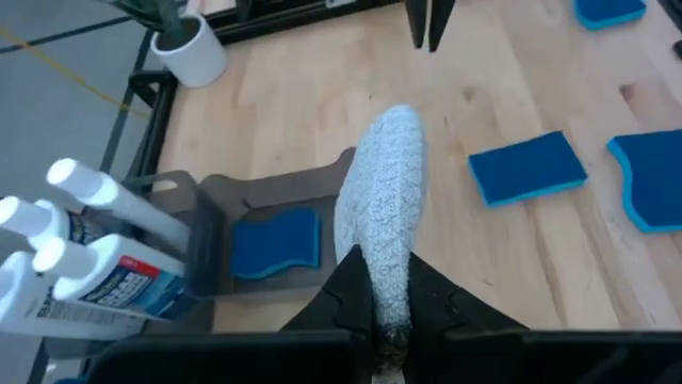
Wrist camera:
### The length of the blue sponge seen at x=522, y=171 is what (centimetres)? Return JSON.
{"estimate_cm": 10.5}

